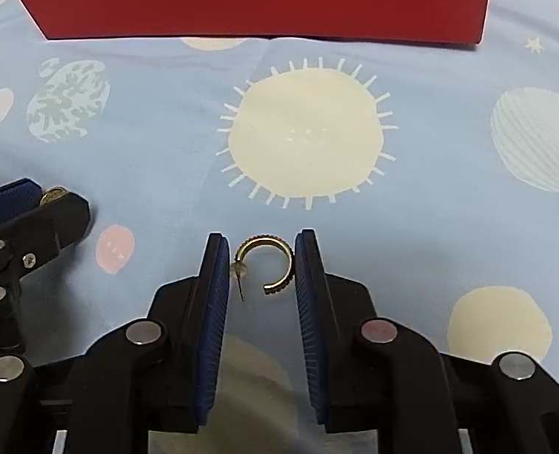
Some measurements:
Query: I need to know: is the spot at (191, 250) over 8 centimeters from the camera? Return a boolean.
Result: true
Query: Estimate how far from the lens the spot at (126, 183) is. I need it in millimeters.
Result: ~175 millimeters
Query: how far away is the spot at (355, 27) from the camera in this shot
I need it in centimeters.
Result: ~17.7 centimeters
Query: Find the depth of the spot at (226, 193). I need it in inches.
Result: ~6.5 inches
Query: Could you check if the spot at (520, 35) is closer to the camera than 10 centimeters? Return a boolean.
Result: false
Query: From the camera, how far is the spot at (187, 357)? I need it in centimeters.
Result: ~8.1 centimeters
